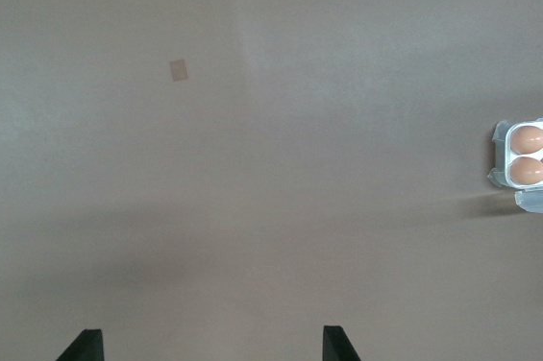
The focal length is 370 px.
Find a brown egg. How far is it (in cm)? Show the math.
Pixel: (527, 137)
Edges: (526, 126), (526, 153)
Span in the image = 153 - 126 = 27 px
Real span: about 3.9 cm
Distance = focal length * real span / span in the image = 370 * 3.9 / 27 = 53.4 cm
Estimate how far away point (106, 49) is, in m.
0.557
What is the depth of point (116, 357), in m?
0.638
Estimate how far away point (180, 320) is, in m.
0.627
